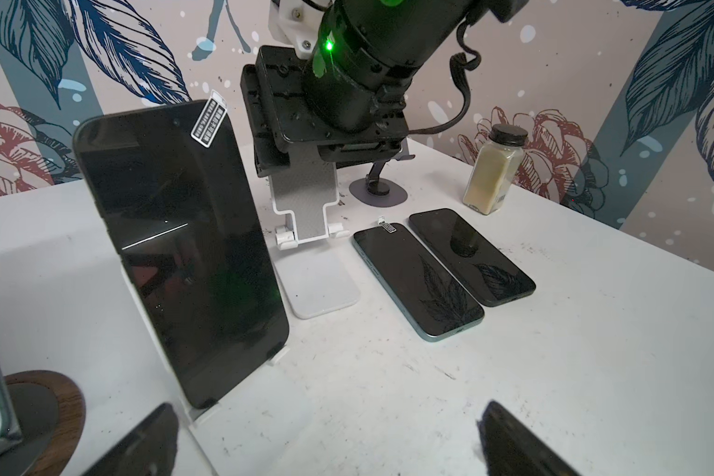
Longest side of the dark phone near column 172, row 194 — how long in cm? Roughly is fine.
close to 15 cm
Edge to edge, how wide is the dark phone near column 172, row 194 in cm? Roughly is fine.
Probably around 7 cm.
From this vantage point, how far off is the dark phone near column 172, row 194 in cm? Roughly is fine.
Roughly 15 cm from the viewpoint.
